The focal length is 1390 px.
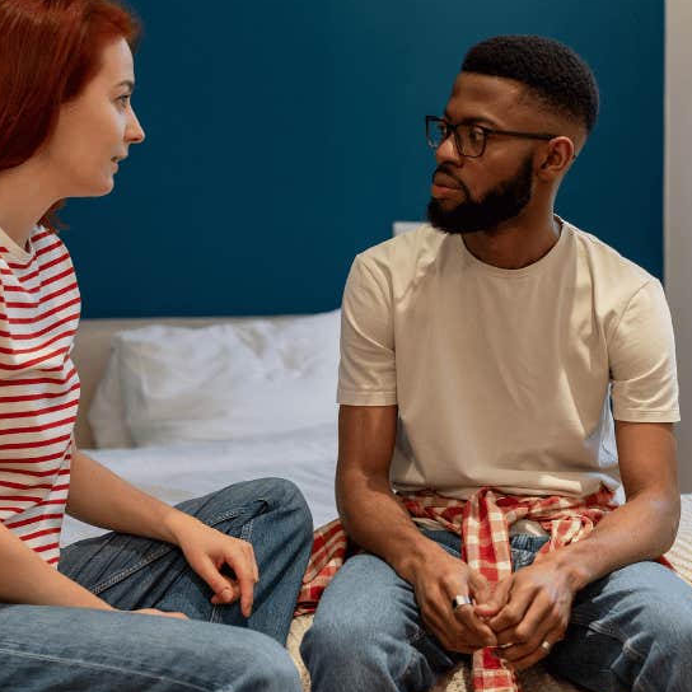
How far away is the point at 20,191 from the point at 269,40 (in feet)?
7.72

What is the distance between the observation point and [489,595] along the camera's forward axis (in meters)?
1.59

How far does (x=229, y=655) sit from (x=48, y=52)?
0.64 metres

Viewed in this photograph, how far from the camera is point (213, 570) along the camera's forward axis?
1.54 metres

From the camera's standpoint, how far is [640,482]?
1.80 meters

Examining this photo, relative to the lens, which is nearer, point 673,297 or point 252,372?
point 252,372

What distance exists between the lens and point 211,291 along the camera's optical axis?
368cm

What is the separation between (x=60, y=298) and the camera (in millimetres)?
1521

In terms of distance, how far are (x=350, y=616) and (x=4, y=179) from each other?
60 centimetres

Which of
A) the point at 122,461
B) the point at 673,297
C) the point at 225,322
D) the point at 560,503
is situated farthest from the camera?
the point at 673,297

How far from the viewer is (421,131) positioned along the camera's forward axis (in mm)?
3972

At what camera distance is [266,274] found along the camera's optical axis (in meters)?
3.75

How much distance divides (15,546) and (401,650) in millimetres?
443

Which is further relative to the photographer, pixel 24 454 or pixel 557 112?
pixel 557 112

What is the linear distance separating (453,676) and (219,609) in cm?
29

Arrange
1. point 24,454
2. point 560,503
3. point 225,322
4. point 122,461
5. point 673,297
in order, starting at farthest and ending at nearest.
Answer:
point 673,297 → point 225,322 → point 122,461 → point 560,503 → point 24,454

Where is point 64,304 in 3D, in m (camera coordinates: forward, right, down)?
(1.53, -0.31, -0.05)

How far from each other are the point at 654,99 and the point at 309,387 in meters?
1.65

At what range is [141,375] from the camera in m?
3.20

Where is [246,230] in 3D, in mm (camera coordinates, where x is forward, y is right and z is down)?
(3718, -268, -309)

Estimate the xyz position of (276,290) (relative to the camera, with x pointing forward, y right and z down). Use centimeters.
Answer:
(377, -19, -15)

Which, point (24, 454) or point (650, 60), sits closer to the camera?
point (24, 454)

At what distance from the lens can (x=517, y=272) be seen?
1.89m
